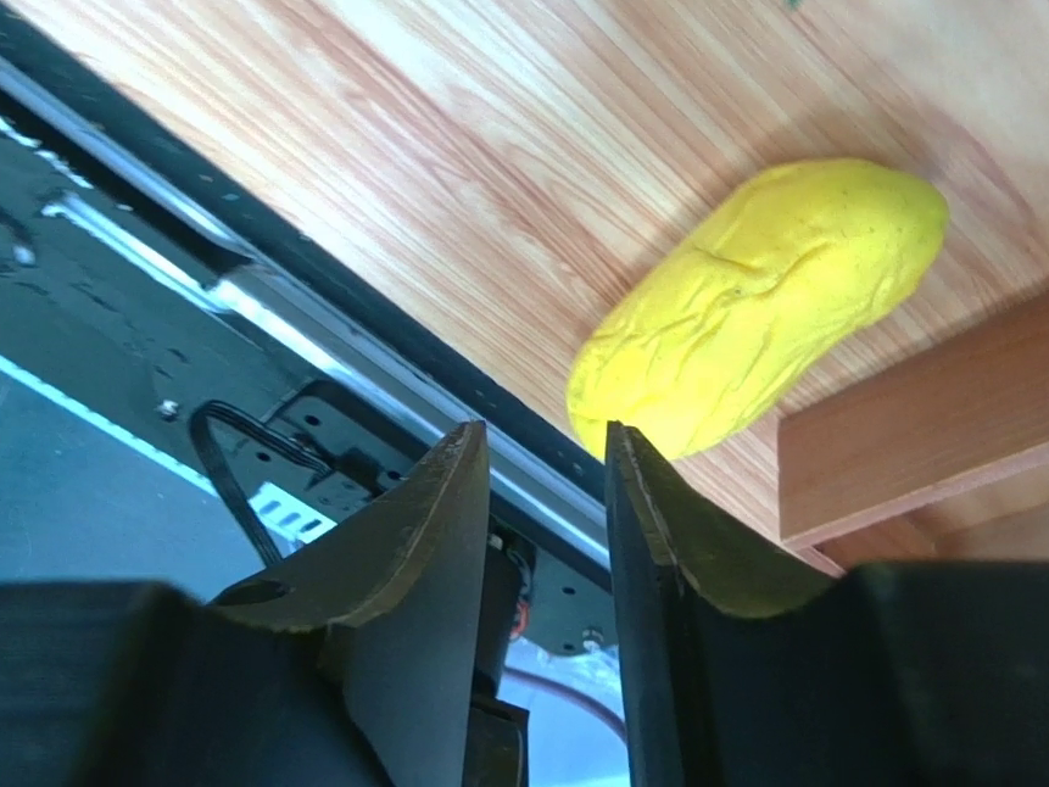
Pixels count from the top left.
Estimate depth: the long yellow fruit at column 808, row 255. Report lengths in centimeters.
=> 18.0 cm
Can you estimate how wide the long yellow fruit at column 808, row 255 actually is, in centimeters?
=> 4.5 cm
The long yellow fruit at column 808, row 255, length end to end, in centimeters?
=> 11.7 cm
